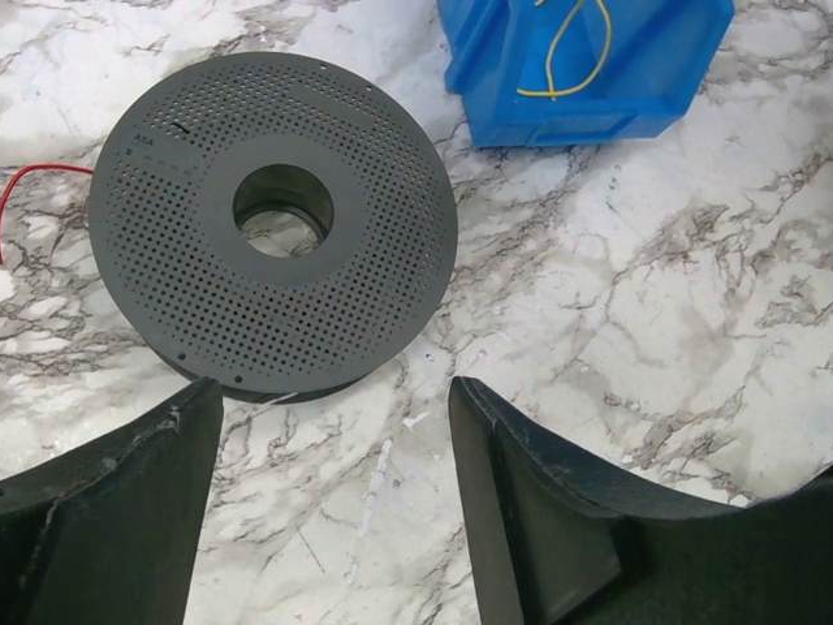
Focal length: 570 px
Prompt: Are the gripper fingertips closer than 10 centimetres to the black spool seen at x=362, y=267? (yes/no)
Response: no

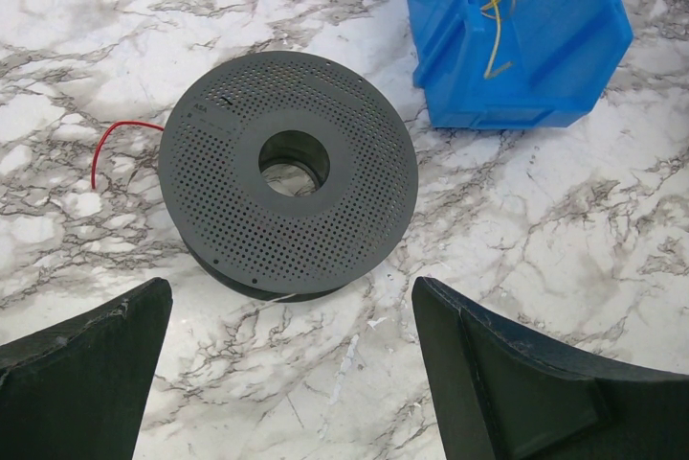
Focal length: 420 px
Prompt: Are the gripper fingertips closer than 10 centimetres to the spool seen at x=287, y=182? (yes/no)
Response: no

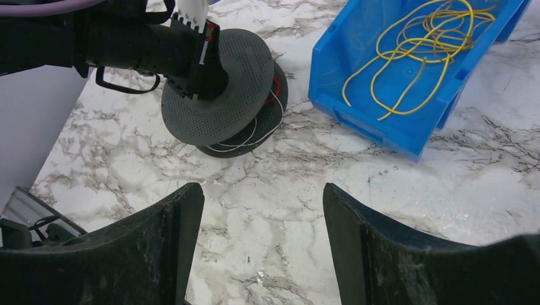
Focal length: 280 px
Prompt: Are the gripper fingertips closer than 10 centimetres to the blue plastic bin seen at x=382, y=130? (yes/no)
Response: no

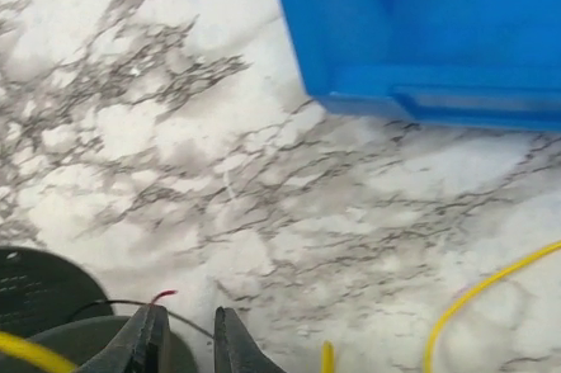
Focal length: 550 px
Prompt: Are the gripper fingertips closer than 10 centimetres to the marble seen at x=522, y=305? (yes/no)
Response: no

